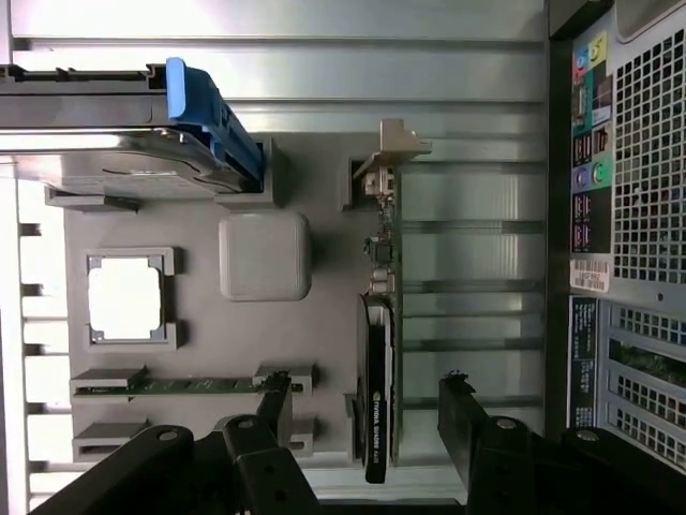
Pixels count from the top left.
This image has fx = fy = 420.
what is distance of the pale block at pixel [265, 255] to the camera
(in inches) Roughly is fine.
5 inches.
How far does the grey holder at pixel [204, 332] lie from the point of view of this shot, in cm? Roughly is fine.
27 centimetres, roughly.
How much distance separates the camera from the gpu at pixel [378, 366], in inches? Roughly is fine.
Roughly 8 inches from the viewpoint.
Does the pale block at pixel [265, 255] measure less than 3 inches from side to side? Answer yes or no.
Yes
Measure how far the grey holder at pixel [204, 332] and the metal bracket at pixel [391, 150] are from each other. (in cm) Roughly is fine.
They're about 18 centimetres apart.
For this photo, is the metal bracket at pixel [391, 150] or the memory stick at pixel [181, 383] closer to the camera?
Should be the metal bracket.
